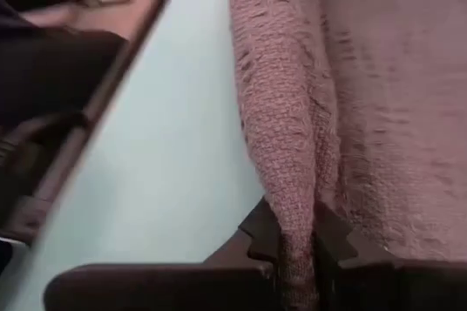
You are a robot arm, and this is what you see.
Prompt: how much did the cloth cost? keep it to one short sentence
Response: i can't tell its price from a photo.

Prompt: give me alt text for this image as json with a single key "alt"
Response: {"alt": "close-up of a black gripper holding a folded pinkish woven cloth above a pale surface"}

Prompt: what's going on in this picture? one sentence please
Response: a dark gripper is pinching a fold of dusty pink woven cloth over a pale, smooth surface, with some blurry dark things off to the left.

